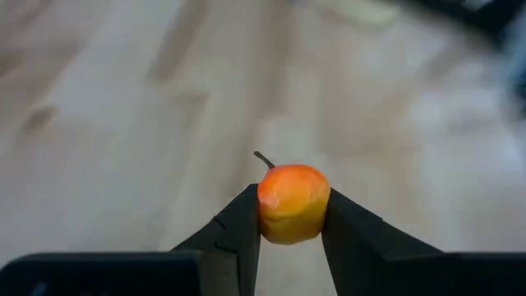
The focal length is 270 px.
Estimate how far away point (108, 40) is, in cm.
18.7
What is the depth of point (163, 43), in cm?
20.1
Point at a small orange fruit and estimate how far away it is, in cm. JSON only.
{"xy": [292, 187], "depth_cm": 8.8}
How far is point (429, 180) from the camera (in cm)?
21.8
